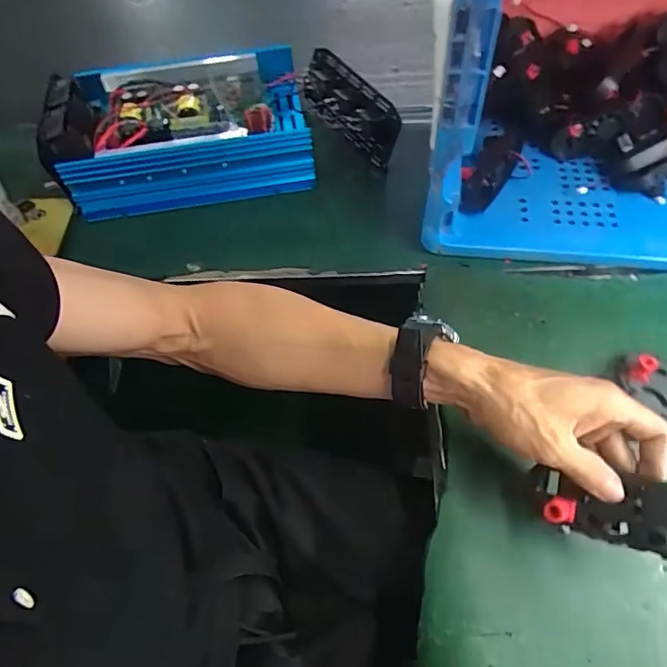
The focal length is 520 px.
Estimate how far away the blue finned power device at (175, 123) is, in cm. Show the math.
Edges: (38, 154), (303, 116)
True size ≈ 34.2 cm
Size in pixels = √((303 − 38)² + (154 − 116)²) = 268 px
Depth = focal length × true size ÷ size in pixels = 520 × 34.2 ÷ 268 = 66.4 cm
